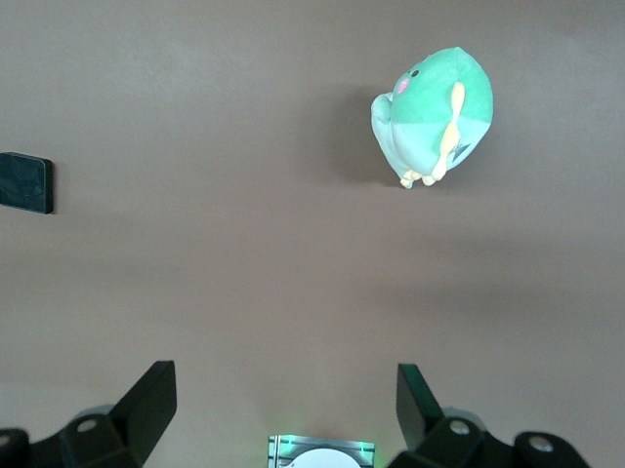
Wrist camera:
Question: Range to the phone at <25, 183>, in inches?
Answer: 22.4

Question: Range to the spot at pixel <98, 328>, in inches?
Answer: 25.3

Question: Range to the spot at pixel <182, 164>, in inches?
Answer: 22.3

